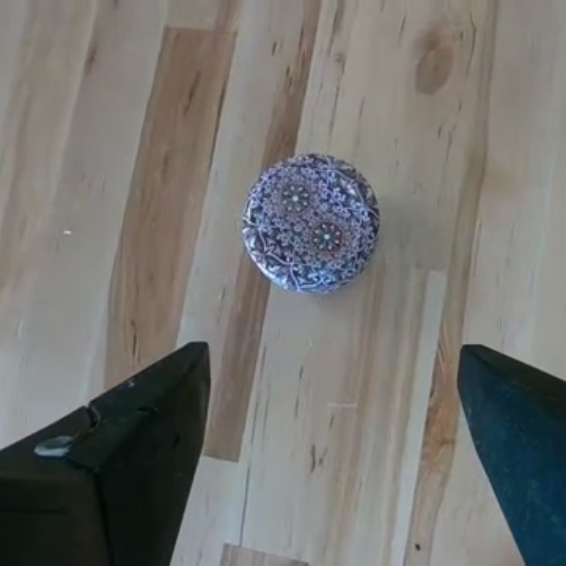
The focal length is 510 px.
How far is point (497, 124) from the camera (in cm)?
26.2
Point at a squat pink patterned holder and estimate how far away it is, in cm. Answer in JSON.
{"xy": [310, 224], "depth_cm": 22.7}
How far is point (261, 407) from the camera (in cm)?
25.9
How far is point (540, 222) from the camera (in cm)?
25.4
